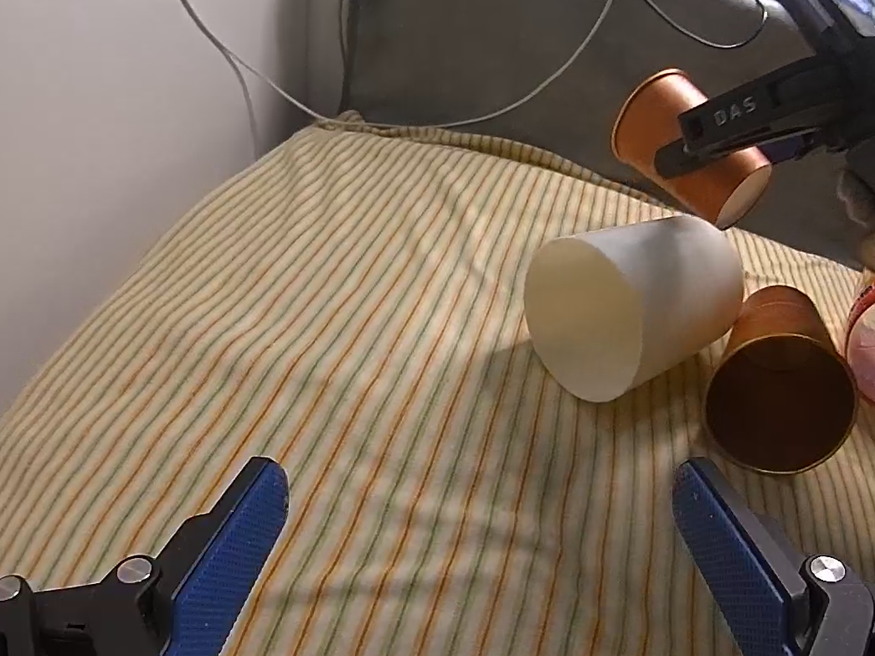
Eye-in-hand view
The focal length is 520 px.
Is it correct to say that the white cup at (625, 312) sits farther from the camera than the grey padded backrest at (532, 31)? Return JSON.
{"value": "no"}
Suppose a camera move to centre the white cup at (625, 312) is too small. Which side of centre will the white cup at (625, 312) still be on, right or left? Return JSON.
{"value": "right"}
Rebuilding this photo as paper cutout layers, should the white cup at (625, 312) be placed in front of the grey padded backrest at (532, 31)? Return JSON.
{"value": "yes"}
